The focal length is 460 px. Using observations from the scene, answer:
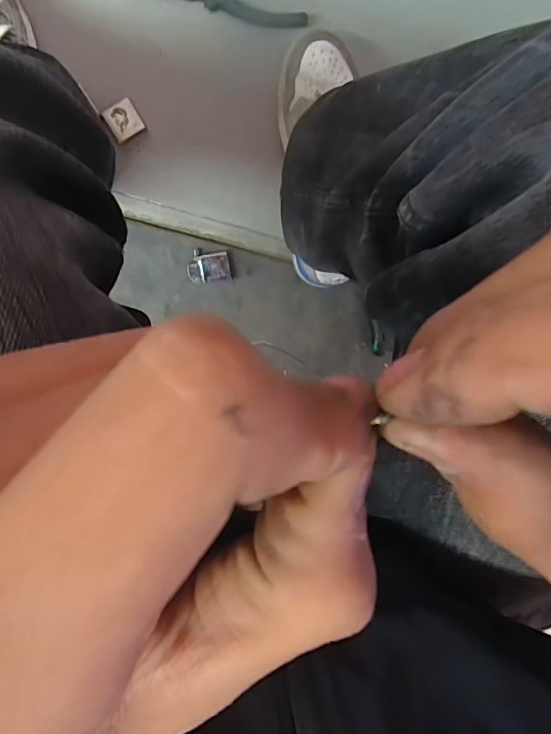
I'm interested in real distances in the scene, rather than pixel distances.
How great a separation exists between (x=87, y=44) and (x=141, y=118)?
0.093 m

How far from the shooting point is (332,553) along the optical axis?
69mm

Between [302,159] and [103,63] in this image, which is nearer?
[302,159]

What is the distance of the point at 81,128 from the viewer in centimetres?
36.2

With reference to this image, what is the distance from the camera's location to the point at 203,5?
52.0 centimetres

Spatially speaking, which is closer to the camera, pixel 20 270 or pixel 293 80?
pixel 20 270

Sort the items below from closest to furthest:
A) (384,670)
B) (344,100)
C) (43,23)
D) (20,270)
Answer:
(20,270) < (384,670) < (344,100) < (43,23)

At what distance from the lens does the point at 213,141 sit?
22.70 inches

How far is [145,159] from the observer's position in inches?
22.07

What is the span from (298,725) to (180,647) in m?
0.137

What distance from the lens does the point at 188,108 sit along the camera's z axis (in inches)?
21.87

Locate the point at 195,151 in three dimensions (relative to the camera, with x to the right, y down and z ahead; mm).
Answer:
(-100, -271, 575)

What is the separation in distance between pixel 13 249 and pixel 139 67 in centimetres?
53.2

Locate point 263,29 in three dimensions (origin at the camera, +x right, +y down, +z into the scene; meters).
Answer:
(-0.015, -0.394, 0.537)

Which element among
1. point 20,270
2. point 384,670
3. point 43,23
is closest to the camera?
point 20,270

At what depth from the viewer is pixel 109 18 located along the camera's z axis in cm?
51.6

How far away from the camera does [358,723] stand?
17.2cm

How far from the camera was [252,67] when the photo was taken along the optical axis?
1.808 ft

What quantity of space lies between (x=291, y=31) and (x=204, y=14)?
0.332 feet

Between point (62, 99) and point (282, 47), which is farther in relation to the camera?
point (282, 47)

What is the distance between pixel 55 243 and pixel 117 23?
21.37 inches

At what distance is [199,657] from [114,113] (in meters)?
0.592

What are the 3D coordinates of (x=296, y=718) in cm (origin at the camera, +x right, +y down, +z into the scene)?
(0.8, 13.4, 17.5)
